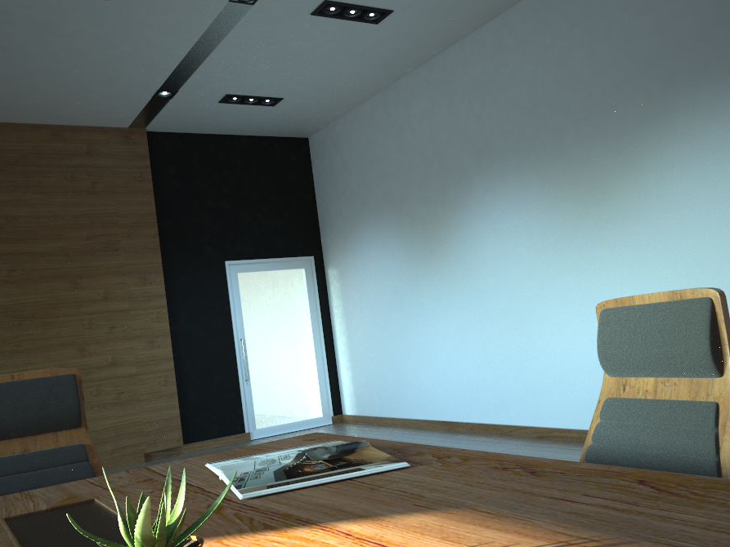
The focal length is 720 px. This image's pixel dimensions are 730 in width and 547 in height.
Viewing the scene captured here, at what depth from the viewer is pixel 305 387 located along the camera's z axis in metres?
9.04

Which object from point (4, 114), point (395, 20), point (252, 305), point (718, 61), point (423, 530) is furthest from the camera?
point (252, 305)

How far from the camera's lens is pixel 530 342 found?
250 inches

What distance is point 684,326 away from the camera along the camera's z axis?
1683mm

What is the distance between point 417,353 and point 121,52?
409cm

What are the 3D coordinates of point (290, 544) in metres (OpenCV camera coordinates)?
(-0.12, 0.43, 1.12)

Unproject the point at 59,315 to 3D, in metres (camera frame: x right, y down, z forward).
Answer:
(-3.19, 0.44, 7.53)

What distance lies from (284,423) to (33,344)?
3.03 meters

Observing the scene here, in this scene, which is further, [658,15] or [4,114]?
[4,114]

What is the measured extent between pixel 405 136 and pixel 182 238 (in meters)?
2.85

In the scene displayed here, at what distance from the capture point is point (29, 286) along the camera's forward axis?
742cm

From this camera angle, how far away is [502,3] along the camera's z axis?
6228 mm

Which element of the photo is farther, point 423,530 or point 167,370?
point 167,370

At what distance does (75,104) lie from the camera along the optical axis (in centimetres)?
729

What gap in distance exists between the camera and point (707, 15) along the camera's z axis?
4.84 meters

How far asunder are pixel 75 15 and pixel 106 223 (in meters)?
2.87

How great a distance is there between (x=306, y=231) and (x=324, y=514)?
812 centimetres

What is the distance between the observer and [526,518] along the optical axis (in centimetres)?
110

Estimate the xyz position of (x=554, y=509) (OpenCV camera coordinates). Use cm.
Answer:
(30, 38, 113)

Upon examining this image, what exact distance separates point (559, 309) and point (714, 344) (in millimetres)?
4496

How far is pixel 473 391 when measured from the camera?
702 centimetres

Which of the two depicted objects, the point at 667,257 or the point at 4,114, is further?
the point at 4,114

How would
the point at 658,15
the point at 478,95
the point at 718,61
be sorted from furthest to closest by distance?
the point at 478,95 > the point at 658,15 > the point at 718,61
